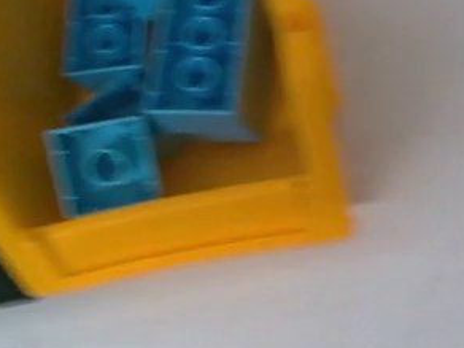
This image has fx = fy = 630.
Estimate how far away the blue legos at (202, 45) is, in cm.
22.5
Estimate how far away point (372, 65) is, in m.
0.259
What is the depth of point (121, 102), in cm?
24.6
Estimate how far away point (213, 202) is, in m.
0.207
